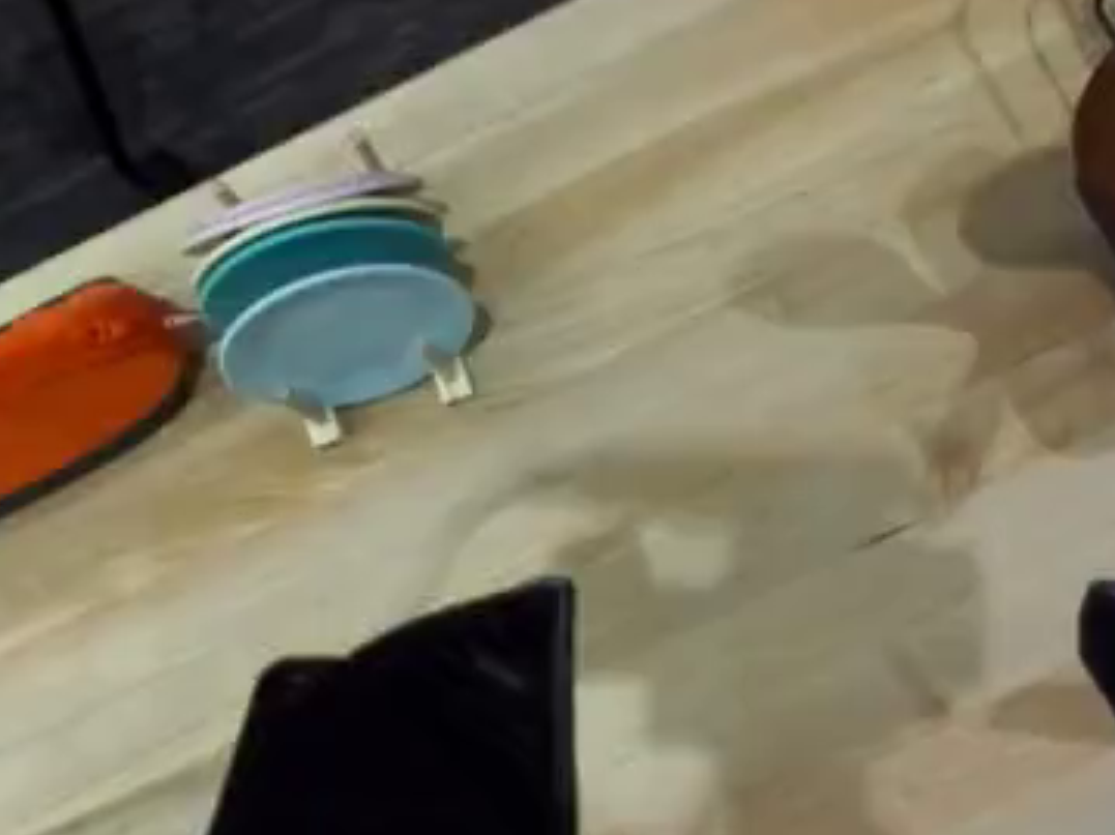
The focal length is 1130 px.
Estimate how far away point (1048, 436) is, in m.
0.544
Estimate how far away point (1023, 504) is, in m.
0.542
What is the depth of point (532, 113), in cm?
58.2
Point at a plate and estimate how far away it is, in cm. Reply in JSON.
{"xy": [330, 343], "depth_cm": 50.1}
